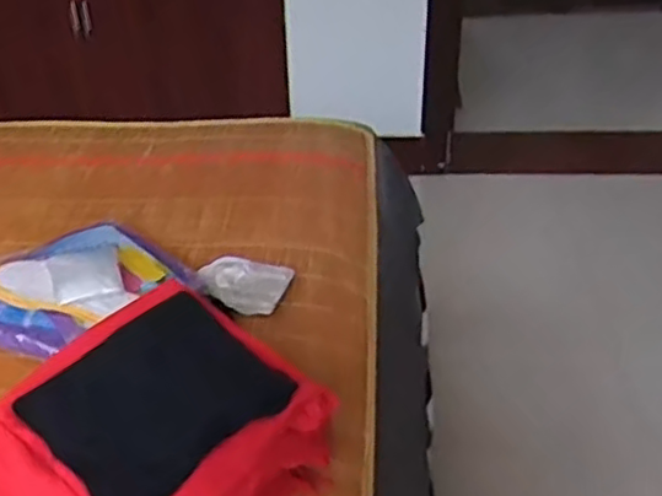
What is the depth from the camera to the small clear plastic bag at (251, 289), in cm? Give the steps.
Edge pixels: (197, 272), (287, 290)
Real size across the view ~ 11.6 cm
Apparent size = sqrt((287 - 197)**2 + (290 - 272)**2) = 92 px
Focal length ~ 810 px
Distance = focal length * real size / apparent size = 810 * 11.6 / 92 = 102.1 cm
